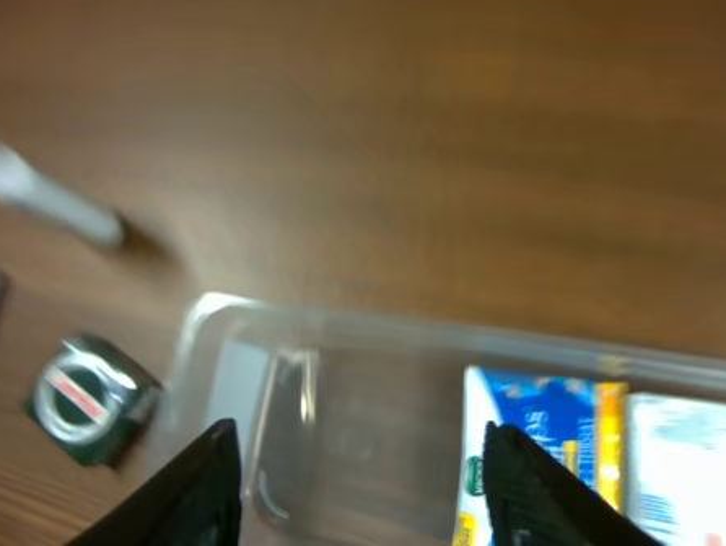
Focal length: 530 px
How far forward, along the gripper's axis, is the white box near (715, 465) from the tips of the jaws?
a) 0.06 metres
b) 0.11 metres
Answer: b
Tell the distance of the fingers tips to the blue box near (562, 409).
a) 0.10 metres
b) 0.30 metres
c) 0.14 metres
d) 0.21 metres
Answer: d
wrist view, how much up or down to line the jaws with the white box near (715, 465)?
a) up: 0.12 metres
b) down: 0.12 metres
Answer: b
Does the green square packet near (93, 398) appear on the right-hand side relative to the gripper?
a) No
b) Yes
Answer: a
How far is the container near (285, 369) beyond where the jaws currently end, along the gripper axis?
a) 0.21 metres
b) 0.40 metres
Answer: a
